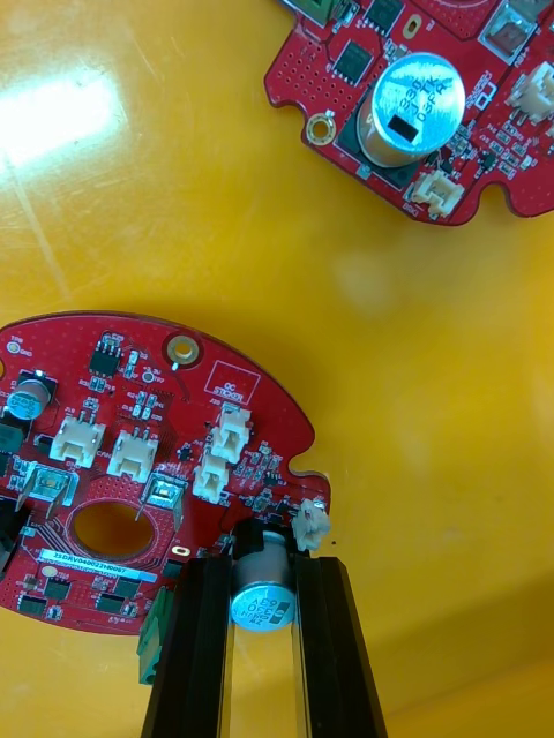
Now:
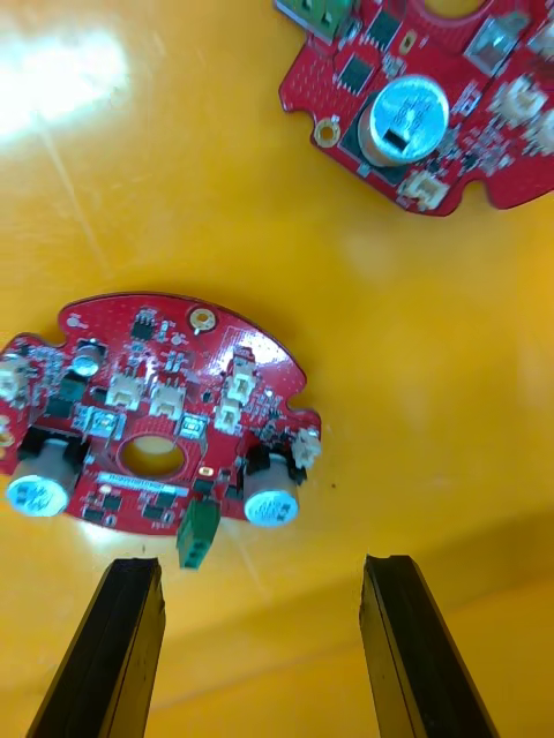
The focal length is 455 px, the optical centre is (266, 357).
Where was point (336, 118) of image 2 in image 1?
[331, 112]
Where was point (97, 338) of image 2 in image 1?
[44, 370]
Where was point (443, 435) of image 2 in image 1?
[460, 481]
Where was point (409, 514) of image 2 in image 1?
[421, 574]
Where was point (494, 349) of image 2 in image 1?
[515, 382]
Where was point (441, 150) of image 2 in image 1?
[454, 149]
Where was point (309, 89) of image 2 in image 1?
[299, 79]
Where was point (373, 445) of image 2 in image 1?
[379, 494]
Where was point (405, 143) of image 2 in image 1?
[415, 132]
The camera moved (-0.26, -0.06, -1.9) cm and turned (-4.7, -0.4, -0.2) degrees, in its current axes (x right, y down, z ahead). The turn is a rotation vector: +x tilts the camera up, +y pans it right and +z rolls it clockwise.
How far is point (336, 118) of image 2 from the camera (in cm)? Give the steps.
Same point in image 1: (331, 112)
Lens distortion: small
With the camera's turn undone = (331, 112) rotated by (4.7, 0.4, 0.2) degrees = (339, 61)
Disparity in y = 61 - 118 = -57 px
Pixels from centre = 61 - 357 = -296 px
Depth = (focal length * move down - pixels from centre * move ahead) / disparity = (455 * (-0.06) - (-296) * (-1.9)) / (-57) = (-27.3 - 562.4) / (-57) = -589.7 / (-57) = 10.3 cm
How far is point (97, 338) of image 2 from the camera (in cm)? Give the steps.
Same point in image 1: (44, 370)
Lens distortion: small
With the camera's turn undone = (44, 370) rotated by (4.7, 0.4, 0.2) degrees = (48, 332)
Disparity in x = 48 - 97 = -49 px
Pixels from centre = 48 - 266 = -218 px
Depth = (focal length * move right - pixels from centre * move ahead) / disparity = (455 * (-0.26) - (-218) * (-1.9)) / (-49) = (-118.3 - 414.2) / (-49) = -532.5 / (-49) = 10.9 cm
